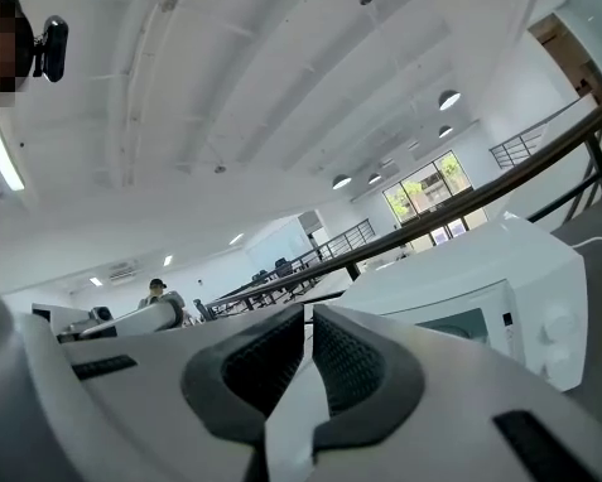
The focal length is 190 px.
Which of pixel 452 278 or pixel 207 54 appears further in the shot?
pixel 207 54

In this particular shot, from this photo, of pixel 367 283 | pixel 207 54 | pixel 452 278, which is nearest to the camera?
pixel 452 278

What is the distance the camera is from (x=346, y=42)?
2.091 metres

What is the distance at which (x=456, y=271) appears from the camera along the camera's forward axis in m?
0.271

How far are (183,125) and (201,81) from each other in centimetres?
87.6

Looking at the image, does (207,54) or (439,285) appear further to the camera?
(207,54)

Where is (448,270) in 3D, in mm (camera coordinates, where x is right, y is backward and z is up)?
(262, -291, -60)

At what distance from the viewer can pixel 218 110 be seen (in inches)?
96.80

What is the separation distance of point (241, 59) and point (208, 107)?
38.06 inches

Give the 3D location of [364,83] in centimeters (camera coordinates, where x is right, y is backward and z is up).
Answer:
(134.4, -311.8, 330.7)

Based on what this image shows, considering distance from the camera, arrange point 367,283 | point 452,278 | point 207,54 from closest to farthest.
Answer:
point 452,278 < point 367,283 < point 207,54

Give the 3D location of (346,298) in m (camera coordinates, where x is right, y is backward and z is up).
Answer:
(0.115, -0.481, -0.149)

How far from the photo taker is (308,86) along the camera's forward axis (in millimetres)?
2785

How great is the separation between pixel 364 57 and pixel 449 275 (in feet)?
13.460

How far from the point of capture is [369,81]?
306.2 centimetres

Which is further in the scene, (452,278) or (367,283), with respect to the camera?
(367,283)

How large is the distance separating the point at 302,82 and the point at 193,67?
190.5 centimetres

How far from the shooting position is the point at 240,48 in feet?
5.609

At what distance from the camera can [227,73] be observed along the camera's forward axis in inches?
79.85

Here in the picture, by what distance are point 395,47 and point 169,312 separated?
4.643 meters

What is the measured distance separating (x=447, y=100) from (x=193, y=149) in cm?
512.6

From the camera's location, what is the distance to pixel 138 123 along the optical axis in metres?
1.815

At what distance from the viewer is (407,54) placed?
2.448 m
